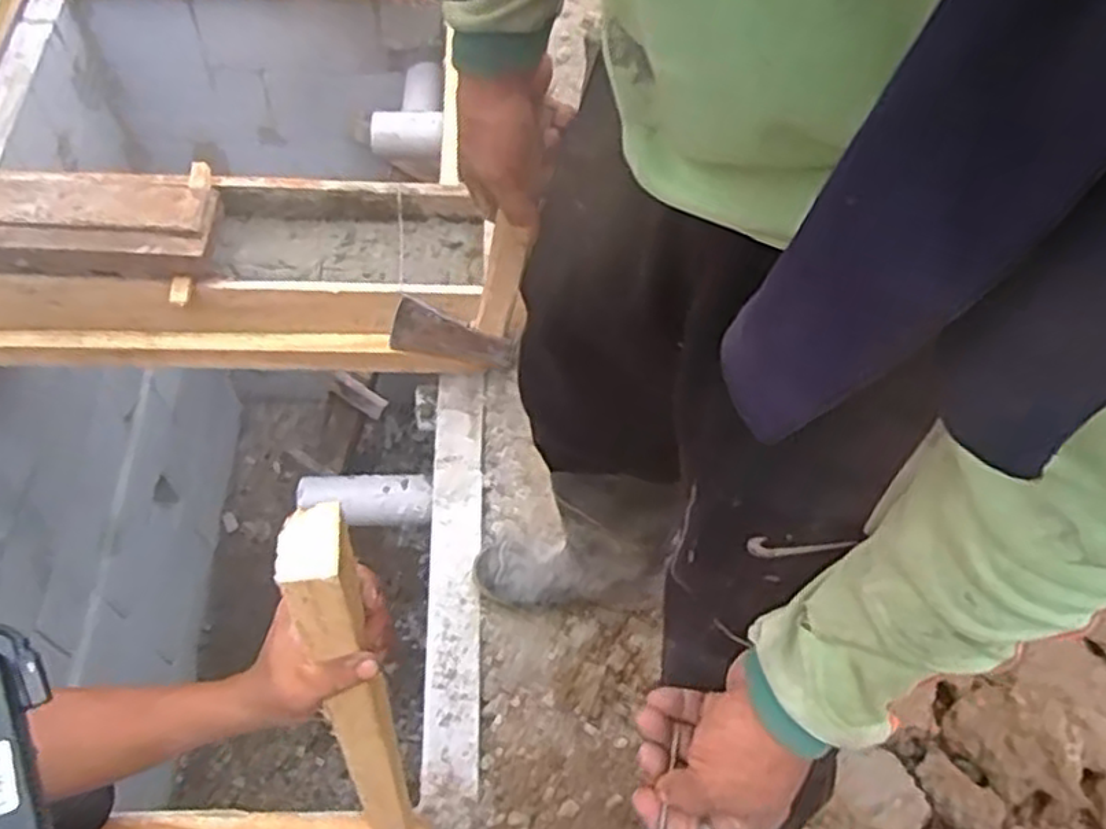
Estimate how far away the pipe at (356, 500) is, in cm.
141.5
